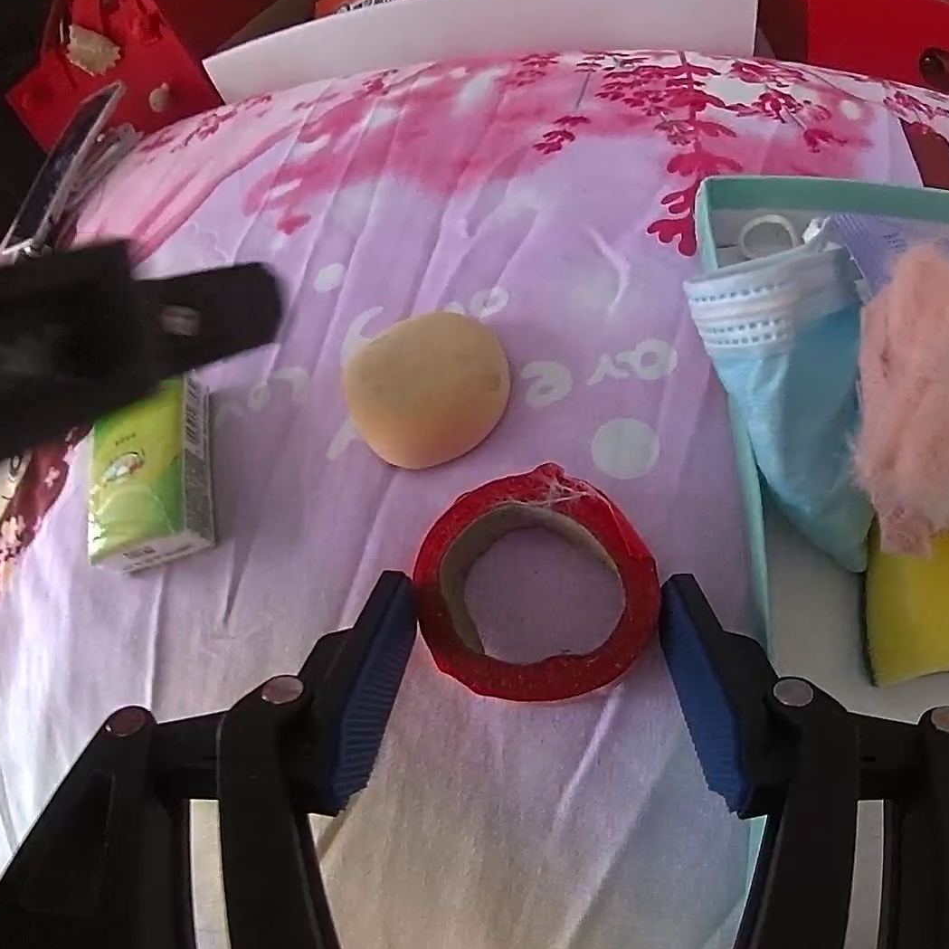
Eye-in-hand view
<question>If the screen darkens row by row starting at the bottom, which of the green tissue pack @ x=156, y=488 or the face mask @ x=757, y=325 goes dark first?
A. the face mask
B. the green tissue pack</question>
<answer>B</answer>
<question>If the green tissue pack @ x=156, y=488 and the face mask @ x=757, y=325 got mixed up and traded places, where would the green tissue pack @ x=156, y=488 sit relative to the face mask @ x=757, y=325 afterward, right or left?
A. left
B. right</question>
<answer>B</answer>
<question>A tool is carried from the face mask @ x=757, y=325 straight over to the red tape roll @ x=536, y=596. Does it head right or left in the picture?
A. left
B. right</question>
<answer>A</answer>
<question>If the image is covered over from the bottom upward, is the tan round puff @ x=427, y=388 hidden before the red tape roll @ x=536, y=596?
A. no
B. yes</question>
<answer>A</answer>
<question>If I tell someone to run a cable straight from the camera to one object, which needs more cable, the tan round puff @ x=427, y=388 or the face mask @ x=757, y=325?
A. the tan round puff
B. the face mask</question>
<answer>A</answer>
